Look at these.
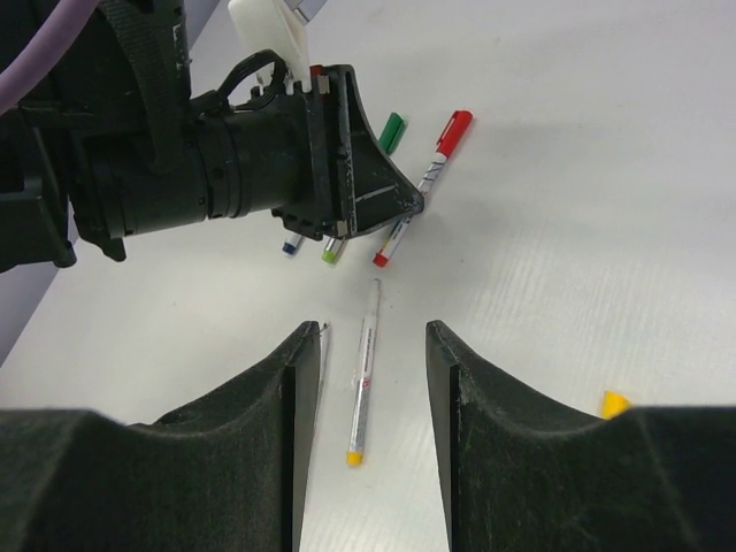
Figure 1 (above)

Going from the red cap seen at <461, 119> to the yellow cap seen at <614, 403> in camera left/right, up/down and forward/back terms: 5 cm to the right, 19 cm down and 13 cm back.
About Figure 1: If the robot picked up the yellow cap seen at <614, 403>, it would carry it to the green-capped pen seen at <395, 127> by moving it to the left in the frame.
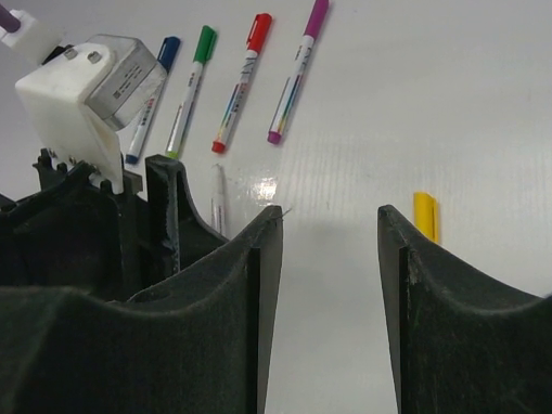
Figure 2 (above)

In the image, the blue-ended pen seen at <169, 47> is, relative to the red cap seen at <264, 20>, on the left.
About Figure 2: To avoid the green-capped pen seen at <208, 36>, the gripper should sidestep right.
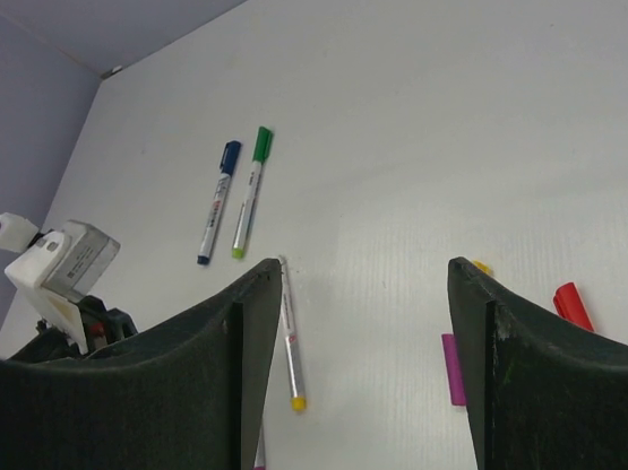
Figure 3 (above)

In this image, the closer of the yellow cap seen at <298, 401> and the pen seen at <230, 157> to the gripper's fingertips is the yellow cap.
